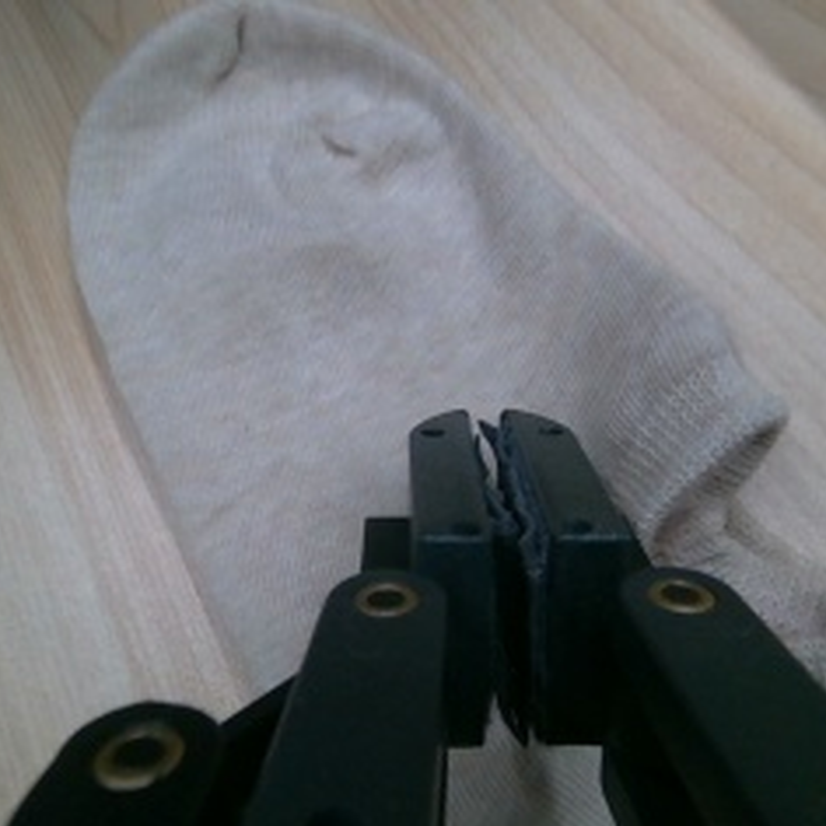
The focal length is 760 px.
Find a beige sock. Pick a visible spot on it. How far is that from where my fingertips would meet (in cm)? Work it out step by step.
Where the fingertips would meet: pixel (479, 464), depth: about 11.2 cm
Beige sock: pixel (351, 278), depth: about 12.9 cm
Forward = object depth - fingertip depth = 12.9 - 11.2 = 1.7 cm
Right of the fingertips: about -2.0 cm
Down from the fingertips: about -3.0 cm
Distance = sqrt(forward^2 + right^2 + down^2) = sqrt(1.7^2 + (-2.0)^2 + (-3.0)^2) = 4.0 cm
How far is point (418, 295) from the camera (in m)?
0.122
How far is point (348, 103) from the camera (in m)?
0.142
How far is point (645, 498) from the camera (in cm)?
10.0
